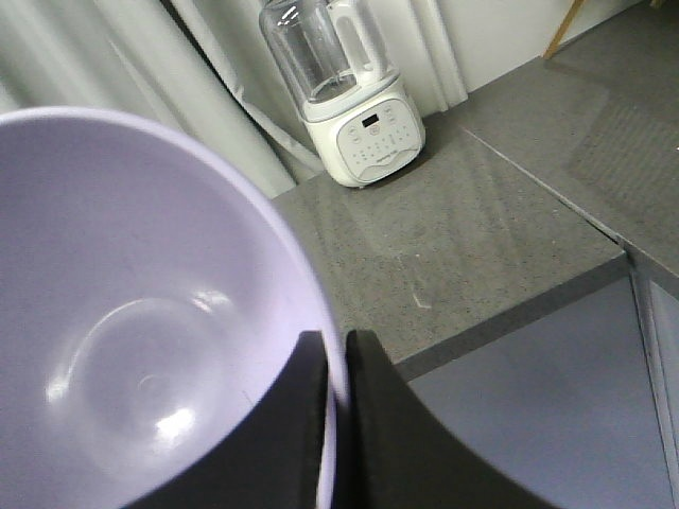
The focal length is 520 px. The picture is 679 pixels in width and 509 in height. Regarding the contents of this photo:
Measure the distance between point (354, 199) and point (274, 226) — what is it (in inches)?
34.62

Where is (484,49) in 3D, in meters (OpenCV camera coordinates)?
(0.307, -0.402, 1.123)

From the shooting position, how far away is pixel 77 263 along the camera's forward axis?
171 millimetres

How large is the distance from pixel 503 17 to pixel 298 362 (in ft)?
3.810

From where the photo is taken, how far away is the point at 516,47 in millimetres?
1132

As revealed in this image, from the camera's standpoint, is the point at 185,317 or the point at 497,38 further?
the point at 497,38

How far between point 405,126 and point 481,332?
0.449 meters

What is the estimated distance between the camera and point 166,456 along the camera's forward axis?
0.549 feet

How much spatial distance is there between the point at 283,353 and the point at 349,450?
64 millimetres

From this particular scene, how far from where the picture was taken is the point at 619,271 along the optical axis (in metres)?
0.624

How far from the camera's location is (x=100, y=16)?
98.1 centimetres

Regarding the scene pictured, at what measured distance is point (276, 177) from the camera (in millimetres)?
1166

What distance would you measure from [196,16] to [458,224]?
0.622 metres

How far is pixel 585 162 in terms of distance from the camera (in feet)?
2.536

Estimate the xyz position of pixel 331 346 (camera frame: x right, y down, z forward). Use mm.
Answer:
(-2, 22, 106)

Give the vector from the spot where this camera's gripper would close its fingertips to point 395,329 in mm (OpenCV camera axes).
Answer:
(71, 89, 555)

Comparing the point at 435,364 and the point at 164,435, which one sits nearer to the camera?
the point at 164,435

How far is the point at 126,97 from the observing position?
3.428 feet

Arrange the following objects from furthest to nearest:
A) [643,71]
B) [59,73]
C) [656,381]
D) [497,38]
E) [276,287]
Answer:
[497,38], [59,73], [643,71], [656,381], [276,287]

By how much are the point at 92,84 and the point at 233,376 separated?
3.316 feet

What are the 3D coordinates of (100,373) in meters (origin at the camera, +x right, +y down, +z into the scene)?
(-0.080, 0.046, 0.177)

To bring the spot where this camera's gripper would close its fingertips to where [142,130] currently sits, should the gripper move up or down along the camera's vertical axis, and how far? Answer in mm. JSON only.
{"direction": "up", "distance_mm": 56}

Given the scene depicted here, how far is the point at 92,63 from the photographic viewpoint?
3.285 ft

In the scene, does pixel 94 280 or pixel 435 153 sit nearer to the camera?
pixel 94 280

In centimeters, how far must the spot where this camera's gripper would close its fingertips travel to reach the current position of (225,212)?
5.7

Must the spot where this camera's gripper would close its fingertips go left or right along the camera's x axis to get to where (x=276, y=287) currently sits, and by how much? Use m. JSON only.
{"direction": "left", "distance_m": 0.019}

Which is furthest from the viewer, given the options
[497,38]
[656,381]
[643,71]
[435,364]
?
[497,38]
